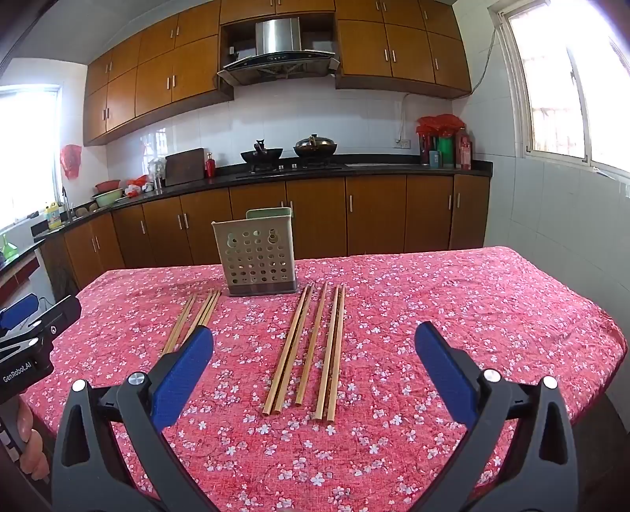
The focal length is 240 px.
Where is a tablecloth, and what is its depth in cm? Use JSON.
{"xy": [453, 315], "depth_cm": 33.2}
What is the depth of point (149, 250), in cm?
166.4
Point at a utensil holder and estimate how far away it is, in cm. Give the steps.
Position in the image: (258, 256)
Endpoints: (219, 255), (293, 250)
Apparent size = sqrt((293 - 219)**2 + (255 - 250)**2) = 74 px
True size ~ 13.1 cm
Distance = focal length * true size / apparent size = 240 * 13.1 / 74 = 42.5 cm
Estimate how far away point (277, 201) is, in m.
1.55
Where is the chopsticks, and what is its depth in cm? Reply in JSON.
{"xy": [311, 350], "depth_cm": 29.5}
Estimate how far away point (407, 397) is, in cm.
21.6
